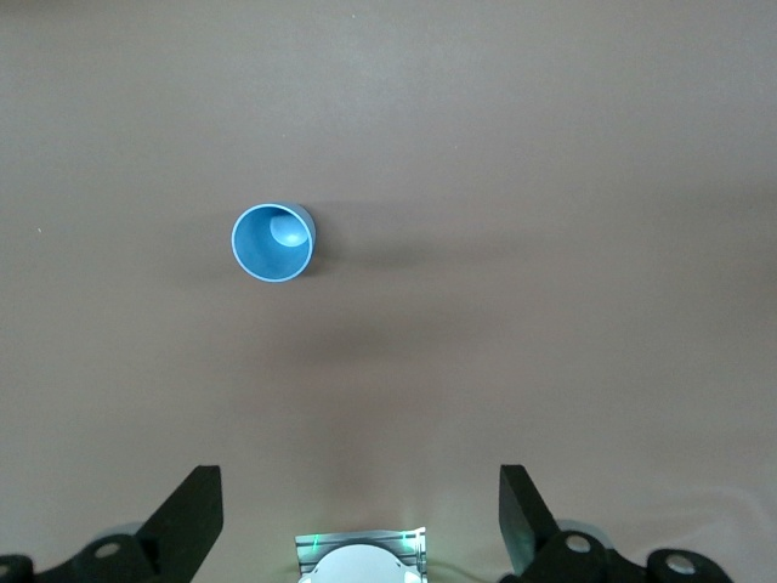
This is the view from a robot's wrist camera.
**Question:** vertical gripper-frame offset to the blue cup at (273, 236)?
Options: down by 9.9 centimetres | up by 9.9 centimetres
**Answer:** up by 9.9 centimetres

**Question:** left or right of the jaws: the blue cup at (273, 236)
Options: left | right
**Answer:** left

